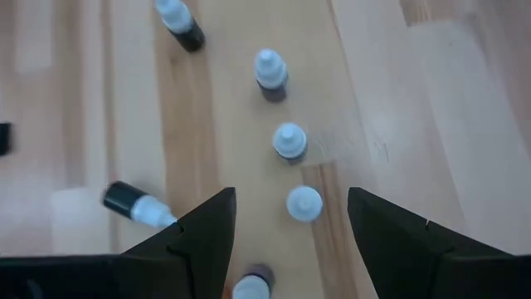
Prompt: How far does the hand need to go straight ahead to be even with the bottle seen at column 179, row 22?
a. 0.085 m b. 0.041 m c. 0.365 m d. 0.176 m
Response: a

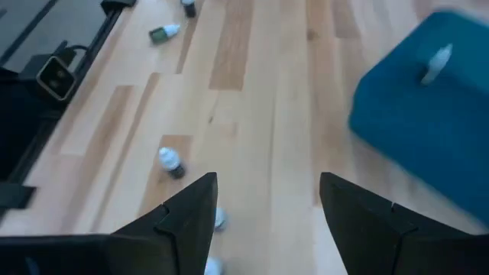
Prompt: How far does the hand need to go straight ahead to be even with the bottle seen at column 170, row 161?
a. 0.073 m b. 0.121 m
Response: b

